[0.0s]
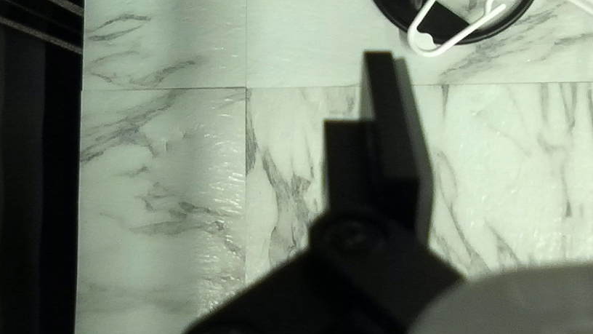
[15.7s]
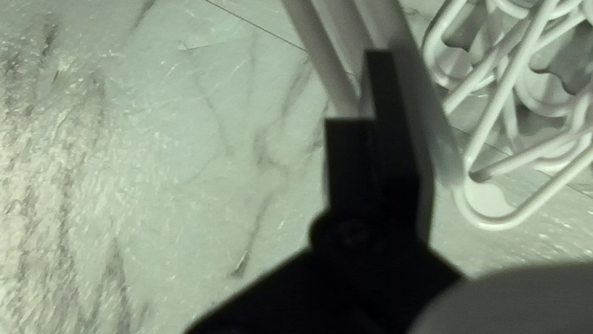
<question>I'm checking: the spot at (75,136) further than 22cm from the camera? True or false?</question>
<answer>True</answer>
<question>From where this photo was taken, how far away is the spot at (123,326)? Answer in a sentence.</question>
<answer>I'd say 40.4cm.</answer>
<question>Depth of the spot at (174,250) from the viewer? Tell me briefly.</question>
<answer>Somewhere near 39.9cm.</answer>
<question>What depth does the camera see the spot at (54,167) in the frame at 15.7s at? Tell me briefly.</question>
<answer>Roughly 40.0cm from the viewpoint.</answer>
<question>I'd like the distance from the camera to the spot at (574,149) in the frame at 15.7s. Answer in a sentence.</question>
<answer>It's roughly 37.4cm from the lens.</answer>
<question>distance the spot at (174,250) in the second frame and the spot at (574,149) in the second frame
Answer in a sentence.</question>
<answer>I get 19.8cm.</answer>
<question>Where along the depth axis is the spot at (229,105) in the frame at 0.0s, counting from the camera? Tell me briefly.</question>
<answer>Roughly 72.1cm.</answer>
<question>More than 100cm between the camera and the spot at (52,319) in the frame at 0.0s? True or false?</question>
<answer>False</answer>
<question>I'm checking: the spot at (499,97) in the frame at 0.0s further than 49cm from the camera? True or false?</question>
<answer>True</answer>
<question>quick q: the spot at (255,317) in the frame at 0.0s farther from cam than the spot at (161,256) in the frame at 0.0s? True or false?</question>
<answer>False</answer>
